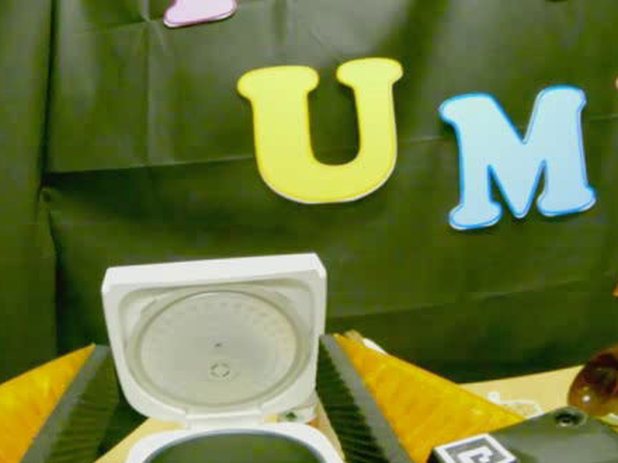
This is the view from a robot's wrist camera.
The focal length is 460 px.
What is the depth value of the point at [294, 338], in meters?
0.551 m
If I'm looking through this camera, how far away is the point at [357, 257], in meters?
0.990 m
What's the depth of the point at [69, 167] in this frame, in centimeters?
98.7 cm
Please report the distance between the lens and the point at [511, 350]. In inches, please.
39.4 in
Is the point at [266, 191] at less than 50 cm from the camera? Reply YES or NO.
NO
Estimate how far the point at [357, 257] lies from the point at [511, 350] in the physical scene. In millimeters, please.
489 mm
